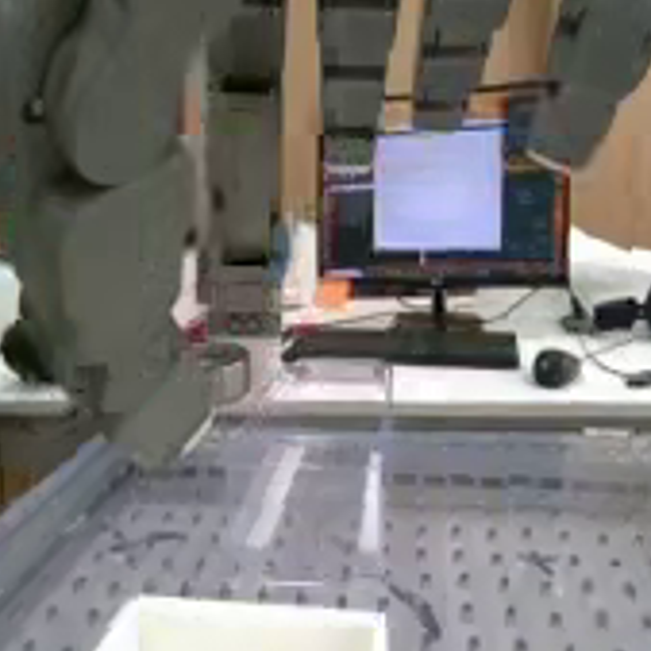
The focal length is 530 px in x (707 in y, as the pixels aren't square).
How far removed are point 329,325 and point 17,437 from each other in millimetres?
627

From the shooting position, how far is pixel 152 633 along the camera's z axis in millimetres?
209

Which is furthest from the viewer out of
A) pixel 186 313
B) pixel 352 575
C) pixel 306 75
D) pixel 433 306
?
pixel 306 75

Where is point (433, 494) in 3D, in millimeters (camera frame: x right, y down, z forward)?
(84, 100, 412)

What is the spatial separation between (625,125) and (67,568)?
264.1 cm

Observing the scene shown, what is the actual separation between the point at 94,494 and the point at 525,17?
2639 millimetres

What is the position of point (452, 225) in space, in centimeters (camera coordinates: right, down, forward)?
(26.5, -15.8, 109.7)

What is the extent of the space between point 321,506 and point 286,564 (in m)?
0.057

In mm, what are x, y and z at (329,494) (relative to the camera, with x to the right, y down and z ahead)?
(3, 96, 400)

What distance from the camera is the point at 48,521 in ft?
1.302

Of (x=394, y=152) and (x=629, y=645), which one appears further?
(x=394, y=152)

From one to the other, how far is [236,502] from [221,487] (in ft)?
0.097

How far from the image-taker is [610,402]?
0.751 meters

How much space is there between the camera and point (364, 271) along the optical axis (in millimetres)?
1147

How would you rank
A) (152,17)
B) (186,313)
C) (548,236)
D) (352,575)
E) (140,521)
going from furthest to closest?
1. (186,313)
2. (548,236)
3. (140,521)
4. (352,575)
5. (152,17)

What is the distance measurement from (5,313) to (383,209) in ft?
2.701

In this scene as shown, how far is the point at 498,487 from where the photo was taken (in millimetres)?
419

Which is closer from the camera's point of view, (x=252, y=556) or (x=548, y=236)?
(x=252, y=556)

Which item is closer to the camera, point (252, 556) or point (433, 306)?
point (252, 556)

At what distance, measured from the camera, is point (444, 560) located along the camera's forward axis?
33.9 centimetres

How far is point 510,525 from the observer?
14.59 inches

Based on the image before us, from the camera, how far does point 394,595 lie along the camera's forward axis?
12.30 inches

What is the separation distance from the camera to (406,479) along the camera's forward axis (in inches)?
17.18
